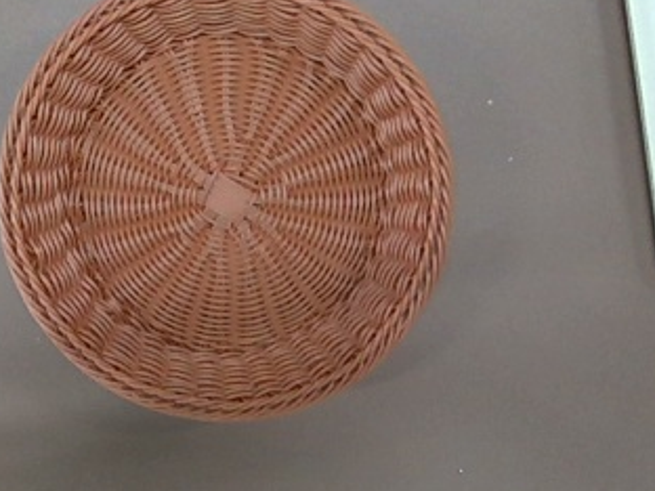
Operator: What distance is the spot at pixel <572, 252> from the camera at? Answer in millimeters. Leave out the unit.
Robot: 611
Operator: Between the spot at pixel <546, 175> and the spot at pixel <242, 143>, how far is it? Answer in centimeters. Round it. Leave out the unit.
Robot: 22
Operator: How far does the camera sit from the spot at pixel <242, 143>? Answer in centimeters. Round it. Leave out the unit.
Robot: 56
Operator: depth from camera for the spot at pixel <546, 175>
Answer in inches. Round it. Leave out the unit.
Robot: 24
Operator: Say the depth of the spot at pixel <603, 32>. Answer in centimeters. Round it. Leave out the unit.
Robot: 59
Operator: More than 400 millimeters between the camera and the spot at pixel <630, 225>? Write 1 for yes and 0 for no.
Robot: 1
